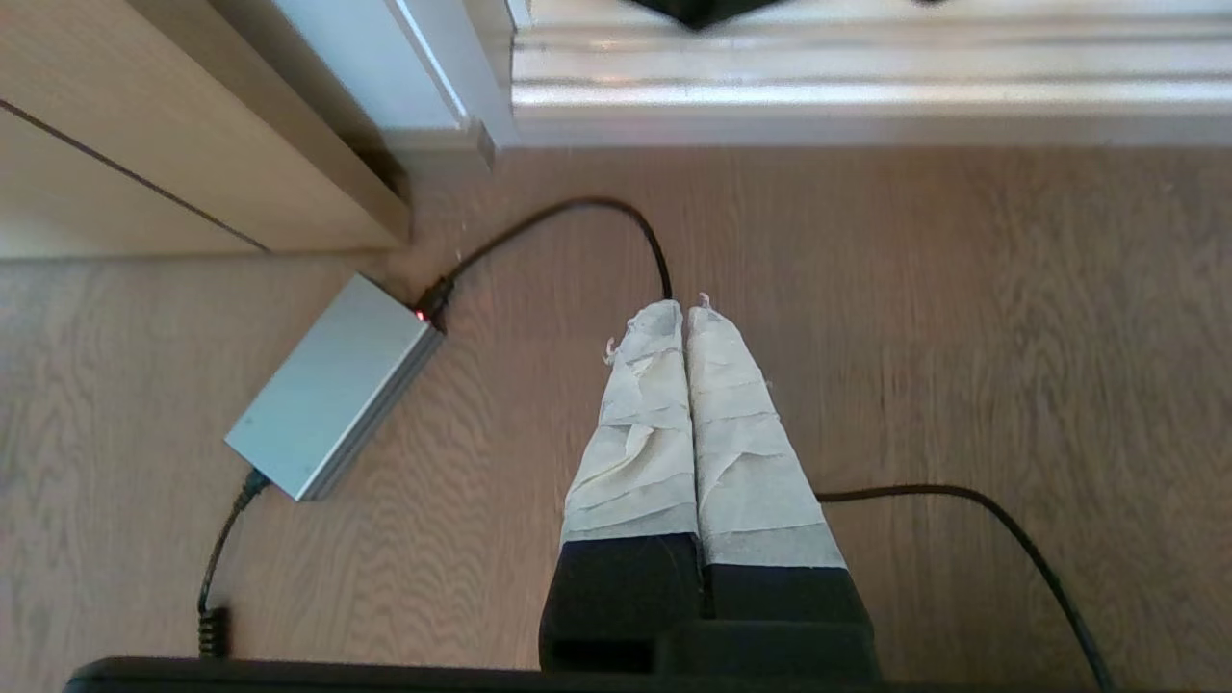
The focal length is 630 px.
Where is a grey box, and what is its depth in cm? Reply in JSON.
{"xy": [314, 415], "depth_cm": 61.2}
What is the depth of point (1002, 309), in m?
0.644
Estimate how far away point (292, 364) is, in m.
0.624
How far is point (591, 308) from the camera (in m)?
0.670
